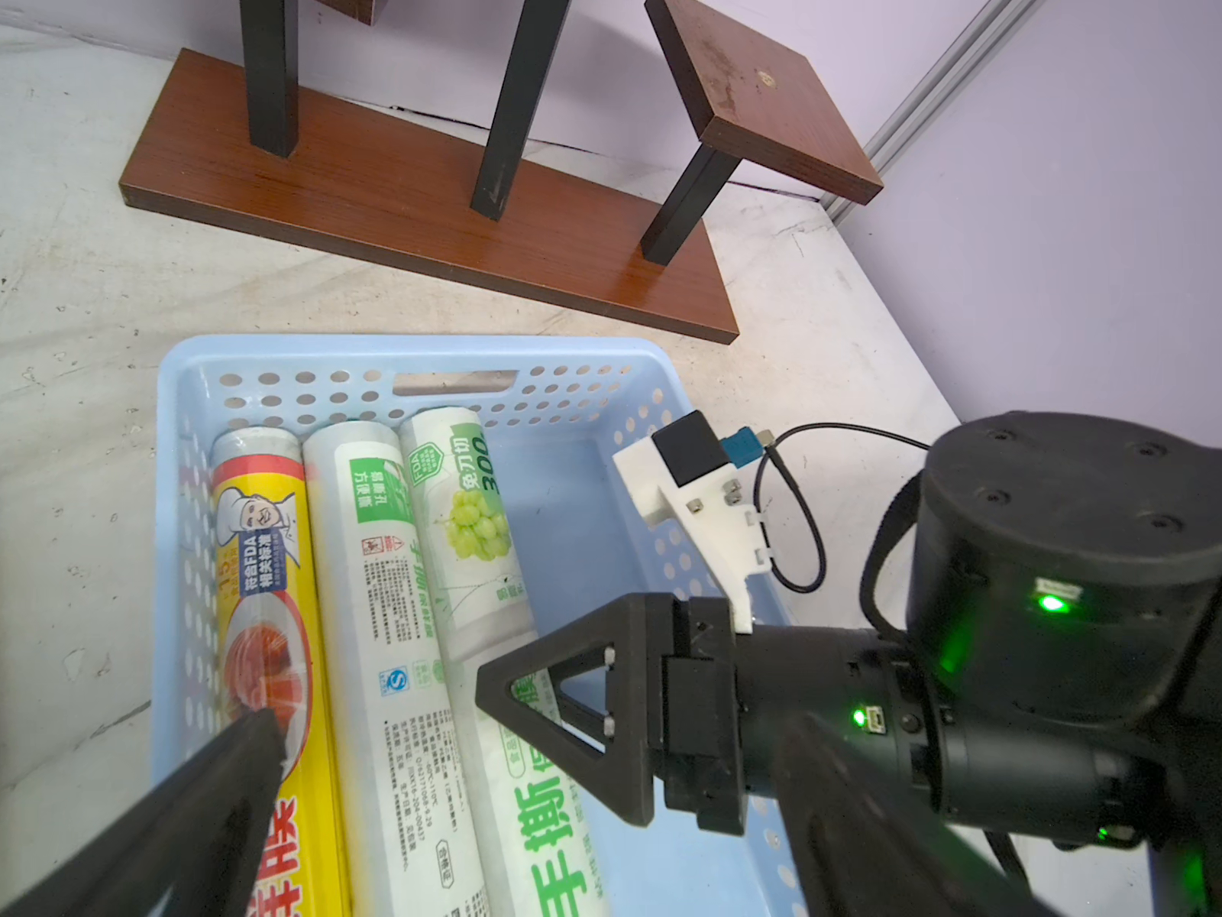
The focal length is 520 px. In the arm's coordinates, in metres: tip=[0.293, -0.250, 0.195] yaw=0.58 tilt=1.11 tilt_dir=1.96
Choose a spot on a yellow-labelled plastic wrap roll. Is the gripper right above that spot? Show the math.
Yellow-labelled plastic wrap roll: at (275, 673)
Spot straight below the gripper: (414, 792)
Offset right in the picture ≈ -0.060 m
Offset up in the picture ≈ 0.037 m
Picture right, in the arm's axes = (cos(yaw), sin(yaw)) = (cos(0.58), sin(0.58)) = (0.836, 0.548)
Picture up, in the arm's axes = (-sin(yaw), cos(yaw)) = (-0.548, 0.836)
Move = offset right · picture right + offset up · picture up = -0.060 · (0.836, 0.548) + 0.037 · (-0.548, 0.836) = (-0.070, -0.002) m
New position = tip + move = (0.293, -0.250) + (-0.070, -0.002) = (0.223, -0.252) m
Length of the move = √((-0.070)² + (-0.002)²) = 0.070 m
Lined up (within 0.02 m)? 0.070 ≥ 0.02, so no
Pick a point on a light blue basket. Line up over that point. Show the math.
Light blue basket: at (590, 393)
Spot straight below the gripper: (414, 792)
Offset right in the picture ≈ 0.081 m
Offset up in the picture ≈ 0.200 m
Picture right, in the arm's axes = (cos(yaw), sin(yaw)) = (cos(0.58), sin(0.58)) = (0.836, 0.548)
Picture up, in the arm's axes = (-sin(yaw), cos(yaw)) = (-0.548, 0.836)
Move = offset right · picture right + offset up · picture up = 0.081 · (0.836, 0.548) + 0.200 · (-0.548, 0.836) = (-0.042, 0.212) m
New position = tip + move = (0.293, -0.250) + (-0.042, 0.212) = (0.251, -0.038) m
Length of the move = √((-0.042)² + 0.212²) = 0.216 m
Lined up to begin with (within 0.02 m)? 0.216 ≥ 0.02, so no
